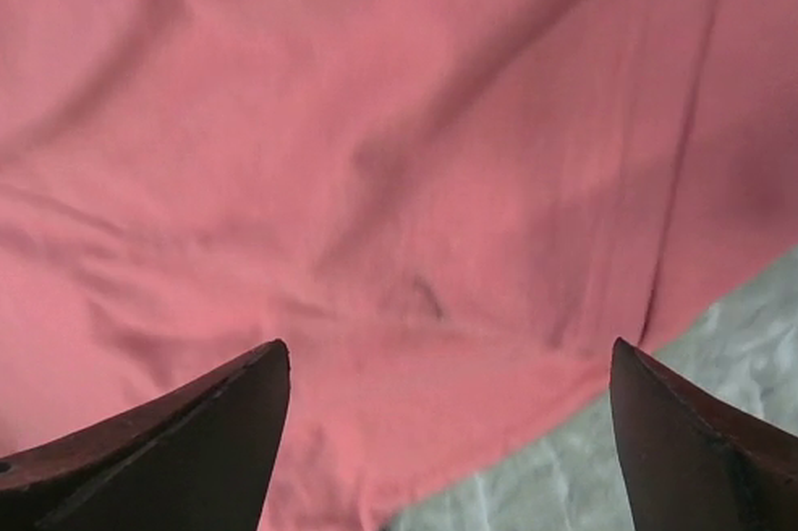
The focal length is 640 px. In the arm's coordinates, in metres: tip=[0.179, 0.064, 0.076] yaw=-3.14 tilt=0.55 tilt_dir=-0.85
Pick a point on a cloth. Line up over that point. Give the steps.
Cloth: pixel (454, 141)
Where the gripper would land: (534, 247)
Error right in the image ≈ -0.028 m
Error up in the image ≈ 0.032 m
Image right, in the arm's axes = (cos(yaw), sin(yaw)) = (cos(-3.14), sin(-3.14)) = (-1.000, -0.002)
Image up, in the arm's axes = (-sin(yaw), cos(yaw)) = (0.002, -1.000)
Move = error right × image right + error up × image up = -0.028 × (-1.000, -0.002) + 0.032 × (0.002, -1.000) = (0.028, -0.032) m
Goal = tip + move = (0.179, 0.064) + (0.028, -0.032) = (0.207, 0.032) m
Distance to move = √(0.028² + (-0.032)²) = 0.043 m
Lined up already (within 0.02 m)? 0.043 ≥ 0.02, so no
